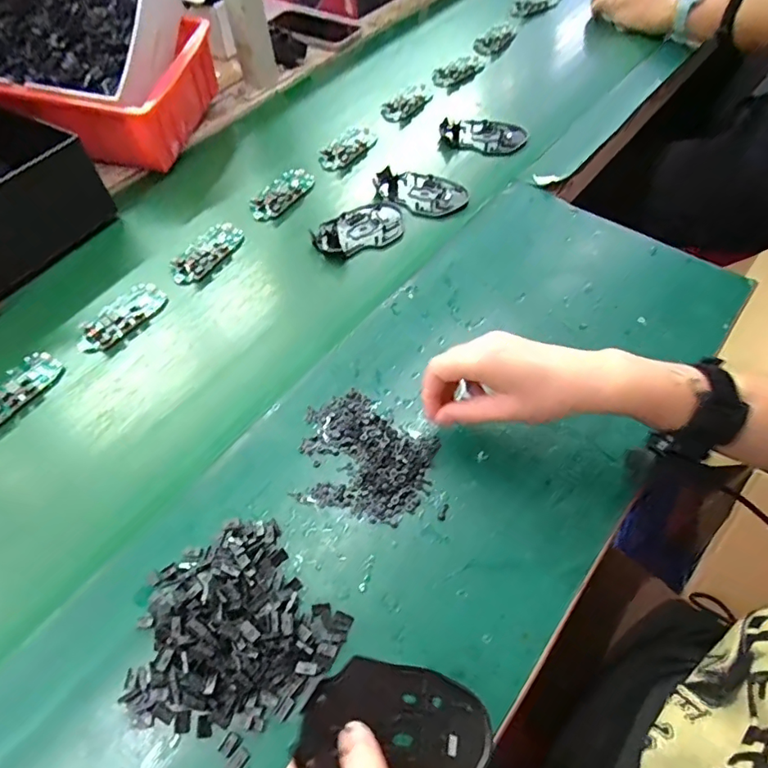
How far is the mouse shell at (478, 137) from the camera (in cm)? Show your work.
Edges: (439, 129), (526, 143)
Real size ~ 11.9 cm
Apparent size = sqrt((526 - 439)**2 + (143 - 129)**2) = 88 px
Focal length ~ 500 px
Depth = focal length * real size / apparent size = 500 * 11.9 / 88 = 67.6 cm
